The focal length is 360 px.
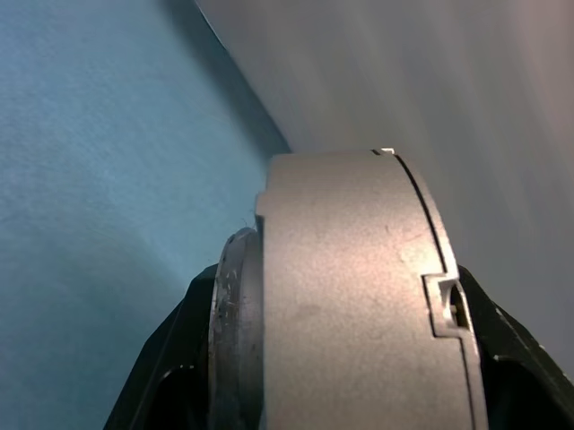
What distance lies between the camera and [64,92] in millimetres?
159

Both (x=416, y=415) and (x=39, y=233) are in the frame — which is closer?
(x=416, y=415)

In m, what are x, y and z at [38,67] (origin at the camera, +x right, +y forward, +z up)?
(-0.108, 0.151, 0.067)

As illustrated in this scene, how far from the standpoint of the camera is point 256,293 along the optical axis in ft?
0.235

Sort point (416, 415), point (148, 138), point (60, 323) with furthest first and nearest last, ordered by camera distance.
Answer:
1. point (148, 138)
2. point (60, 323)
3. point (416, 415)

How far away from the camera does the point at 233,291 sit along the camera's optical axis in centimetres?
7.2

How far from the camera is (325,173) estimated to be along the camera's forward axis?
77mm

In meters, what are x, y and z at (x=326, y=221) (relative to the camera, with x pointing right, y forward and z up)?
(0.008, 0.068, 0.000)

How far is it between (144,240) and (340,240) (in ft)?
0.397

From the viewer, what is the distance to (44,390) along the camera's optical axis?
10.1 centimetres

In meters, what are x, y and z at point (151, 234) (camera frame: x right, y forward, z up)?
(-0.064, 0.166, -0.006)

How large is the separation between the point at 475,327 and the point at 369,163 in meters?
0.040

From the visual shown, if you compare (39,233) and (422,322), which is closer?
(422,322)

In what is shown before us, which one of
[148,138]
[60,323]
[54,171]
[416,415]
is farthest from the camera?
[148,138]

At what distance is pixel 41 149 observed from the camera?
13.7 cm

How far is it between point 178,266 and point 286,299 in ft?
0.404

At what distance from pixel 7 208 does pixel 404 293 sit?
0.126 meters

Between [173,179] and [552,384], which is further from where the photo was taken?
[173,179]

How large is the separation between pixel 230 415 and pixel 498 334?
54 mm

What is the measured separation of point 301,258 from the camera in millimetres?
65

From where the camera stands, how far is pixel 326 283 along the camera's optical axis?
0.062 meters

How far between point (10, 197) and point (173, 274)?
0.072 meters

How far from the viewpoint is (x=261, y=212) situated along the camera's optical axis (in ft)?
0.230
